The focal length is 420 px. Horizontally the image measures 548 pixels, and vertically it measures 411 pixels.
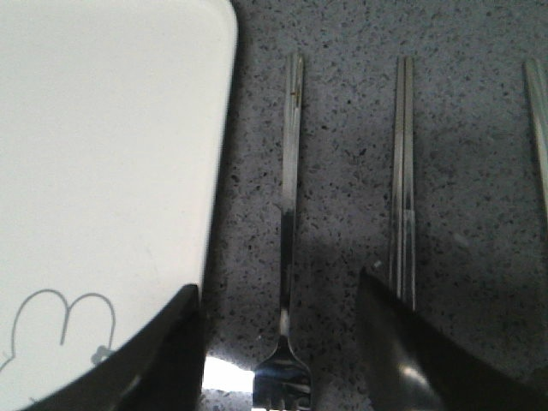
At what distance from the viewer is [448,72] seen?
0.666 ft

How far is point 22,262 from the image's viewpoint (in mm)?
200

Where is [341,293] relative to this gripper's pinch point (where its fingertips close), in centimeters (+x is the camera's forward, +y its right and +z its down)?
(7.1, 2.8, 1.1)

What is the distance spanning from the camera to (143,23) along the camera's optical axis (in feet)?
0.715

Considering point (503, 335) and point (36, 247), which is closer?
point (503, 335)

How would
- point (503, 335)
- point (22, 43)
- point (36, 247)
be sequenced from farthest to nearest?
point (22, 43)
point (36, 247)
point (503, 335)

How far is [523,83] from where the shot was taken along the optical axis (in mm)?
199

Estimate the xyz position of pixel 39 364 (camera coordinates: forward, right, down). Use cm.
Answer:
(19.1, -10.4, 7.6)

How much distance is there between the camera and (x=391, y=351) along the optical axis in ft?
0.275

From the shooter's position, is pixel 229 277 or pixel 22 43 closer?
pixel 229 277

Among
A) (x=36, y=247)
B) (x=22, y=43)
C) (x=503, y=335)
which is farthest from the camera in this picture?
(x=22, y=43)

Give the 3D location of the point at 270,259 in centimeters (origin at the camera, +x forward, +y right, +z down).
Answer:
(19.3, -0.1, 2.9)

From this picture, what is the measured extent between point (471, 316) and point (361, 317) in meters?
0.102

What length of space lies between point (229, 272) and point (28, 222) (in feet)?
0.328

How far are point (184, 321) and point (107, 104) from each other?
154 mm

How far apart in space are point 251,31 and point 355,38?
5.3cm

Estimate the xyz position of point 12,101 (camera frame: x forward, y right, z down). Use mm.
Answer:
(216, -131, -48)

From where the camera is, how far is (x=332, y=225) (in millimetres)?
194

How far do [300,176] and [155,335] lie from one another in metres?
0.125

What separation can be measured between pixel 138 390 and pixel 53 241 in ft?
0.514

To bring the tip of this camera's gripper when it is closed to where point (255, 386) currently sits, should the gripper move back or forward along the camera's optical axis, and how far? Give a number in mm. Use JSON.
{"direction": "forward", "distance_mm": 53}

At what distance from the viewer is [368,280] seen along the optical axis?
0.111 metres

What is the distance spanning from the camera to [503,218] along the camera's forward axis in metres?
0.189

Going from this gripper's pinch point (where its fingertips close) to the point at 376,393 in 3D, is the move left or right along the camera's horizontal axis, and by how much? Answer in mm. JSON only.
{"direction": "right", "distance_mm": 21}

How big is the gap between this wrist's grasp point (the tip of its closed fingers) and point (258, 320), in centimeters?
7.6

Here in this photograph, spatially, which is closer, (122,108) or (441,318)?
(441,318)

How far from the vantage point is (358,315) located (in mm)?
110
